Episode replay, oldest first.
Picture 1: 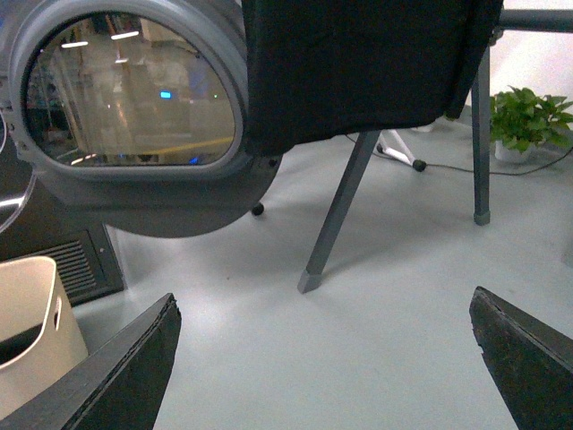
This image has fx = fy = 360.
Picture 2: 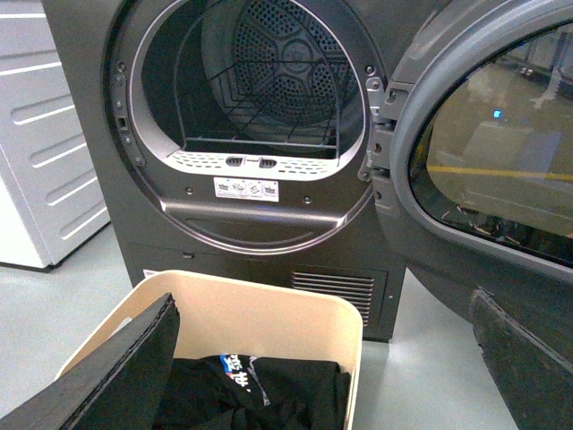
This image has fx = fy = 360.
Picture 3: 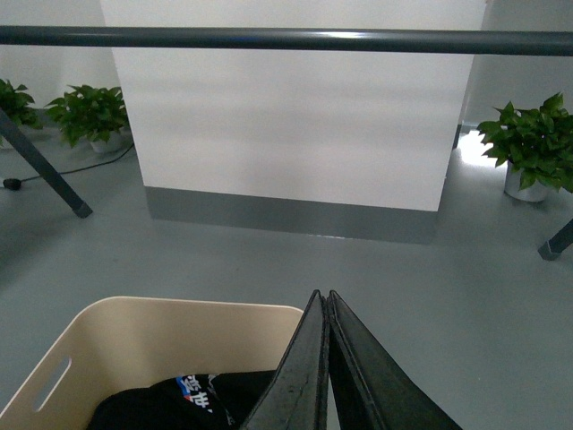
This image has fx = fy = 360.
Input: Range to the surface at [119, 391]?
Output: roughly 58.8 cm
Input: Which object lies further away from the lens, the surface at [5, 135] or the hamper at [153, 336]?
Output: the surface at [5, 135]
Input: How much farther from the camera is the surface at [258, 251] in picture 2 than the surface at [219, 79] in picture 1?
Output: 9.9 cm
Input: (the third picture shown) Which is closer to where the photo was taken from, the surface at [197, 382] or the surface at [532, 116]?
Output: the surface at [197, 382]
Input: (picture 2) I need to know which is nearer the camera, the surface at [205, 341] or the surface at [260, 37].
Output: the surface at [205, 341]
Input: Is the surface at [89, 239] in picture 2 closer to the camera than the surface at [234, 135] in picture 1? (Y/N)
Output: N
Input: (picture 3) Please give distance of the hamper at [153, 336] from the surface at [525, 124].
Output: roughly 127.4 cm
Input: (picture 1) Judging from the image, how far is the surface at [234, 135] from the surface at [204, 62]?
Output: roughly 12.3 cm
